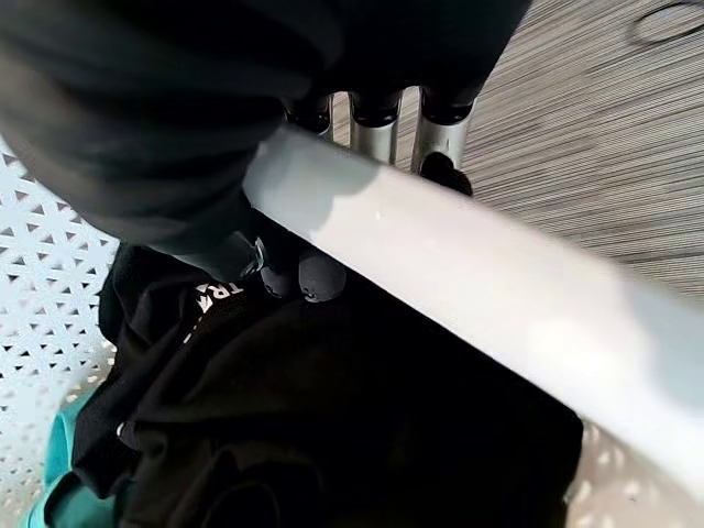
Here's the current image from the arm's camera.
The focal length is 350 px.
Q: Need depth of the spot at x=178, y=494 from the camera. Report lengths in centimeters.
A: 10.8 cm.
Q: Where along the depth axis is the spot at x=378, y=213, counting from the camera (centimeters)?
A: 7.9 cm.
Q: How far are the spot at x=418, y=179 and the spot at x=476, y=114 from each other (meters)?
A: 0.810 m.
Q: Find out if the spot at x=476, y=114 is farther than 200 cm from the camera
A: No.
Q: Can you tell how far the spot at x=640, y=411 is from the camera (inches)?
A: 2.4 in.
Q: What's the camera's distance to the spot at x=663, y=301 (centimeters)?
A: 6.1 cm.
